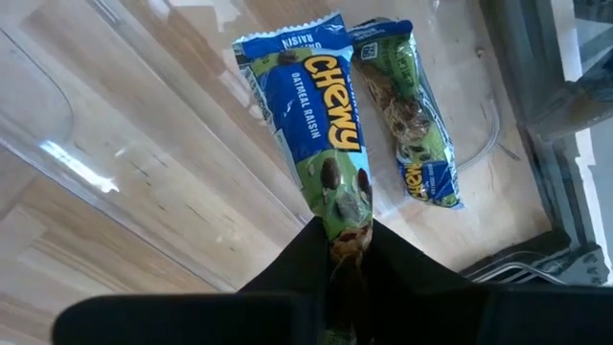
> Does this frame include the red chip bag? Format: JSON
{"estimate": false}
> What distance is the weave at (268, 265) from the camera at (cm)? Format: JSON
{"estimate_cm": null}
